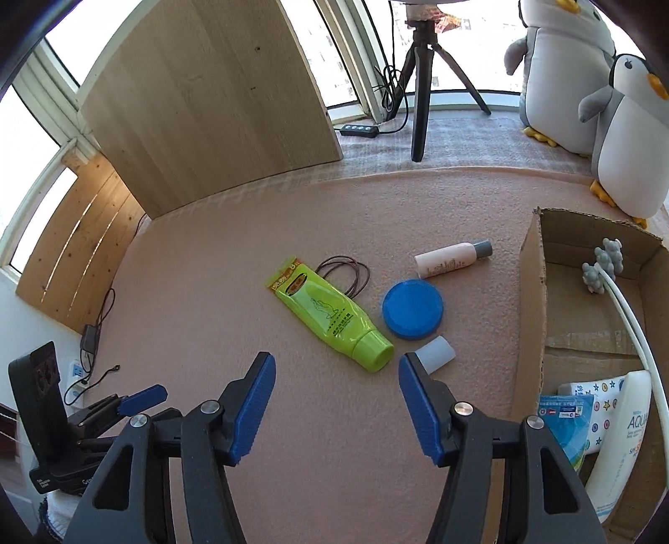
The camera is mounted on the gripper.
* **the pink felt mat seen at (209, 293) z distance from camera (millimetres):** 315
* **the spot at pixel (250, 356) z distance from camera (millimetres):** 247
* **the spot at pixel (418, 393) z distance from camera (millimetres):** 85
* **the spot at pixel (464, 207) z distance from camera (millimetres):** 236
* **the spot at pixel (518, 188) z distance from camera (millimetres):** 221
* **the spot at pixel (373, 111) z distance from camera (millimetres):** 351
